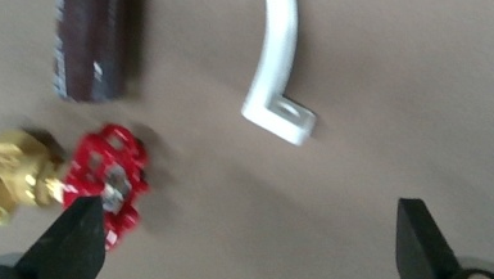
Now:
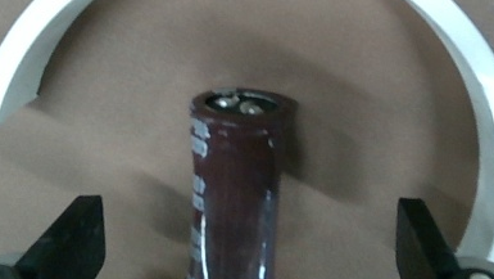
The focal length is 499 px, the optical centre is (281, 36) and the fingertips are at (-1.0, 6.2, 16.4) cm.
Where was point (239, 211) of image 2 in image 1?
[87, 22]
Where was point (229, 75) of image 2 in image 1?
out of view
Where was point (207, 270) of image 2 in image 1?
[64, 68]
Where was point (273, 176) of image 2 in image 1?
[113, 0]
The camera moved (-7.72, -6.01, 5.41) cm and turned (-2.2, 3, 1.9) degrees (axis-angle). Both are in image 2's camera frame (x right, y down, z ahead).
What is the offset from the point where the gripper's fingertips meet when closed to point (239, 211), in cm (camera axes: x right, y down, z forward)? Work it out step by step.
Match in image 1: (87, 22)
Lens distortion: small
With the camera's turn undone = (87, 22) rotated by (2.2, -3, -1.9) degrees = (55, 9)
Disparity in y = 9 - 211 = -202 px
Pixels from centre = 9 - 36 = -27 px
Depth = (focal length × move down - pixels from centre × move ahead) / disparity = (499 × (-6.01) - (-27) × 5.41) / (-202) = (-2998.99 - (-146.07)) / (-202) = -2852.92 / (-202) = 14.1 cm
Right of the camera = (x - centre x) × depth / focal length = (239 - 281) × 14.1 / 499 = -1.2 cm
Down from the camera = (y - centre y) × depth / focal length = (211 - 36) × 14.1 / 499 = 4.9 cm
From the fingertips = (right, down, depth) - fingertips = (-1.2, 4.9, 14.1) - (-1.0, 6.2, 16.4) = (-0.2, -1.3, -2.3) cm
Between the fingers? maybe
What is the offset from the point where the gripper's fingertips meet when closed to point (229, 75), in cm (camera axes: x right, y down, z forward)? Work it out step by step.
Match in image 1: out of view, so can't triangulate
Estimated depth ≈ 16.2 cm
Right of the camera = (x - centre x) × depth / focal length = (229 - 281) × 16.2 / 499 = -1.7 cm
Down from the camera = (y - centre y) × depth / focal length = (75 - 36) × 16.2 / 499 = 1.3 cm
From the fingertips = (right, down, depth) - fingertips = (-1.7, 1.3, 16.2) - (-1.0, 6.2, 16.4) = (-0.7, -4.9, -0.2) cm
Between the fingers? no
